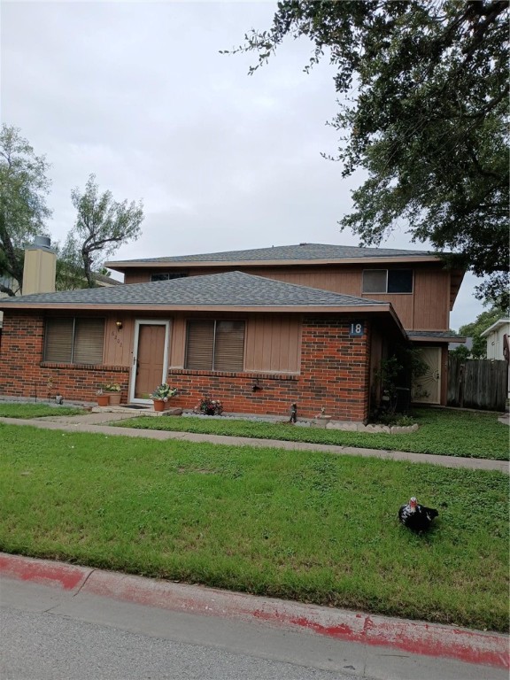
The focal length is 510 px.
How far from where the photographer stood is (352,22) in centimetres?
680

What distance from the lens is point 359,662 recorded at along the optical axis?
281cm

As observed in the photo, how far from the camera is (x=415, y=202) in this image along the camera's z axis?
46.4ft

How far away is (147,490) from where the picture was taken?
510 centimetres

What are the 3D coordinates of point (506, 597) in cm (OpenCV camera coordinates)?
(163, 166, 329)

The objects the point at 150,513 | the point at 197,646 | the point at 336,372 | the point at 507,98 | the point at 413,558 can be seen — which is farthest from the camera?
the point at 336,372

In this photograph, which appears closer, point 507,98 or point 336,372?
point 507,98

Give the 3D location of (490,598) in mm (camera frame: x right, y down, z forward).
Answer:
(1509, 1656, 3258)

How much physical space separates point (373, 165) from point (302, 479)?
6.11 m

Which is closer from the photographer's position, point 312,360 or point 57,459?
point 57,459

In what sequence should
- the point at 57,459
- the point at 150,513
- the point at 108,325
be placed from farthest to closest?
the point at 108,325 → the point at 57,459 → the point at 150,513

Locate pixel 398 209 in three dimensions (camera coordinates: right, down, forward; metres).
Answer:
(3.91, -3.55, 13.83)

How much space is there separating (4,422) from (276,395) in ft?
17.5

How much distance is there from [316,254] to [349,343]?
8.40m

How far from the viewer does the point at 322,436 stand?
27.5ft

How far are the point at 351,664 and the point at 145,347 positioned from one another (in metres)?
10.2

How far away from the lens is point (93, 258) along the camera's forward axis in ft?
91.8

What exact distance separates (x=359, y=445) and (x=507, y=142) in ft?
28.7

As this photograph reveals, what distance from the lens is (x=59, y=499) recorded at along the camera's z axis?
4836mm

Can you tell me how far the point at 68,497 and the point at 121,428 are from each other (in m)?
3.90

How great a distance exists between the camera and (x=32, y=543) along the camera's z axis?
13.3 ft

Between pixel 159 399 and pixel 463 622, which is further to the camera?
pixel 159 399

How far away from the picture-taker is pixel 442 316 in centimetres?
1680
